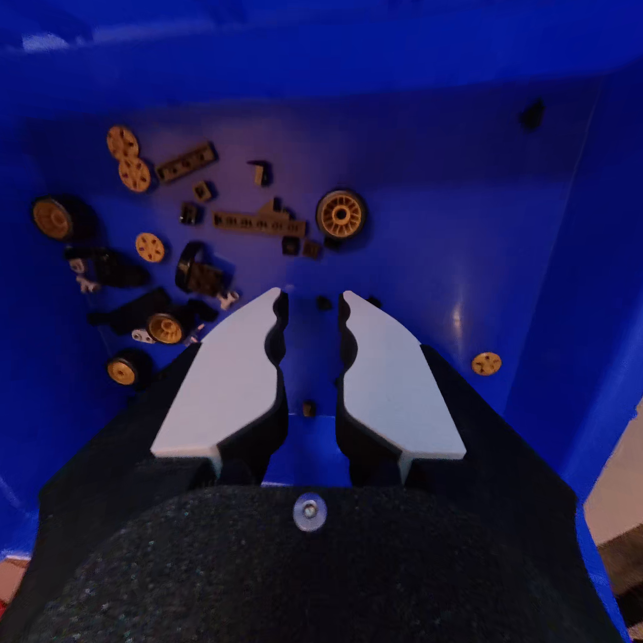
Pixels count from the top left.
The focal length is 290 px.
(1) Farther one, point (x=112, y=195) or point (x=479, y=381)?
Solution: Point (x=479, y=381) is more distant.
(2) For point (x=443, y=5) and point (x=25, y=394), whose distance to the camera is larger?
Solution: The farther one is point (x=25, y=394).
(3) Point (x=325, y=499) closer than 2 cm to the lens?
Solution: No
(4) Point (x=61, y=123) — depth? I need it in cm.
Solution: Somewhere near 13.3 cm.
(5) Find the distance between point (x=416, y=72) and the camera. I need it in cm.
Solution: It's roughly 10.5 cm from the lens.
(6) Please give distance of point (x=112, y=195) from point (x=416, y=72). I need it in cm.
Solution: 15.4 cm or so.
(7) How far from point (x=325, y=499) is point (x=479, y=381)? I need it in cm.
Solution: 15.6 cm or so.
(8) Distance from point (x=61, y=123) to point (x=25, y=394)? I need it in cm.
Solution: Estimated: 13.9 cm.
